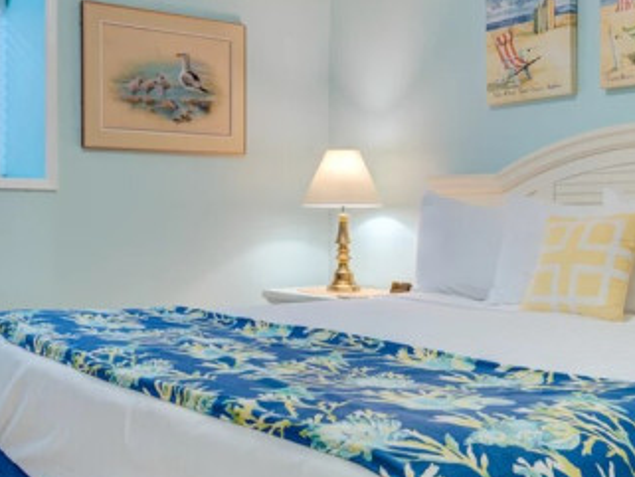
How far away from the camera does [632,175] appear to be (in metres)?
3.16

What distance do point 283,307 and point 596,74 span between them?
151 centimetres

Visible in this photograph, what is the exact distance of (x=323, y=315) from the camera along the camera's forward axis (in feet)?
9.34

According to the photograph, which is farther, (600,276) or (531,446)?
(600,276)

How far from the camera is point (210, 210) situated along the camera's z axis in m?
4.23

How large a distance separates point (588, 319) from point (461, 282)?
2.15ft

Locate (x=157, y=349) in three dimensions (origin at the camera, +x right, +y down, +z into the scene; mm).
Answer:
(-379, 260, 2039)

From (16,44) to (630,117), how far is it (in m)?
2.62

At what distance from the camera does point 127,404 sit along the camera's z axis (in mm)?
1704

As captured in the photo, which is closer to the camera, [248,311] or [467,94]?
[248,311]

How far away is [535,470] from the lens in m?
1.17

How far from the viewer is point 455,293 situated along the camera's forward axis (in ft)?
10.8

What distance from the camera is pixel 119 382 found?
178cm

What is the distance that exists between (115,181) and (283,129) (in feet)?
3.25

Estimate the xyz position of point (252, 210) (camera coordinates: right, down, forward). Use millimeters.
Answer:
(-333, -141, 4383)

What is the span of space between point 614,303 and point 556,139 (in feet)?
3.34

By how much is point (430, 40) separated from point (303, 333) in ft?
7.14

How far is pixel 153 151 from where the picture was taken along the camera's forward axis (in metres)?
4.02

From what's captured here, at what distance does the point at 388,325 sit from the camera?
257cm

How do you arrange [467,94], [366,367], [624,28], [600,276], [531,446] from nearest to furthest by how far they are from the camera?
[531,446]
[366,367]
[600,276]
[624,28]
[467,94]

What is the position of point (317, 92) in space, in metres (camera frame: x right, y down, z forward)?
(0.00, -0.78, 4.63)

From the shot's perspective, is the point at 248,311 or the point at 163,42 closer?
the point at 248,311

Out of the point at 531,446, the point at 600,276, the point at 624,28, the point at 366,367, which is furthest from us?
the point at 624,28
